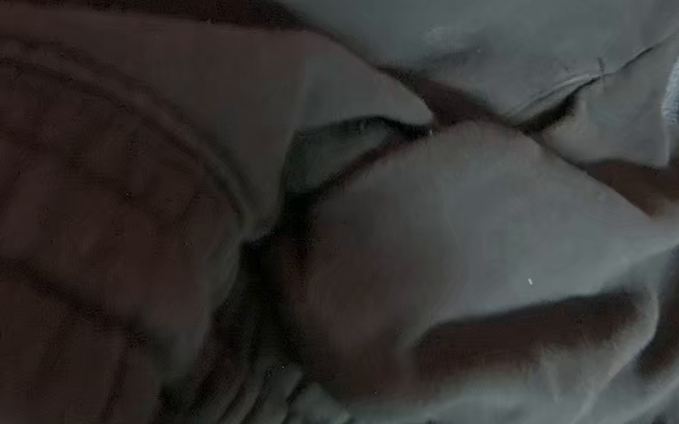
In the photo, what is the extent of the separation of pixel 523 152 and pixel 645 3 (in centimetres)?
9.2

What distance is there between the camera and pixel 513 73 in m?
0.14

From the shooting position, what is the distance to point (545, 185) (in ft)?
0.45

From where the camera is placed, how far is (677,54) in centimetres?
19.2

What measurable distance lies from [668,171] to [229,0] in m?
0.18

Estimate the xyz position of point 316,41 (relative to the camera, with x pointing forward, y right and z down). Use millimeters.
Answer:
(104, -4, -35)

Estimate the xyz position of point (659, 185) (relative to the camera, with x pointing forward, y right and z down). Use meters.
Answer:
(0.176, 0.129, -0.010)

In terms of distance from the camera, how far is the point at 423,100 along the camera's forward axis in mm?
128

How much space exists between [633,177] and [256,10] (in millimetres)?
151

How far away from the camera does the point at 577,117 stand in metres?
0.15

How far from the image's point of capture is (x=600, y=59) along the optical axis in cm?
15.9

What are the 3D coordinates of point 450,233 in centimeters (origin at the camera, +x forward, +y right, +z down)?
(12.5, 3.1, 0.5)

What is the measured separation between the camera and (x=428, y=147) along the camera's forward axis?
0.12m

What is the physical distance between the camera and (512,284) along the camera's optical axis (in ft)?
0.45

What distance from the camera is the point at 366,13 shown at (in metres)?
0.12
